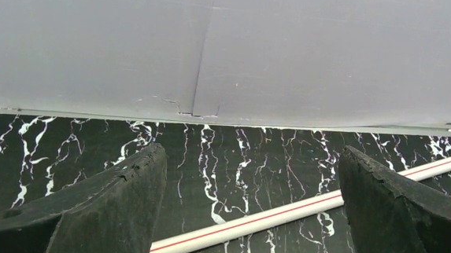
What's the fingertip-to-target distance if the target is the shared white plastic pipe at column 199, row 239?

Approximately 351mm.

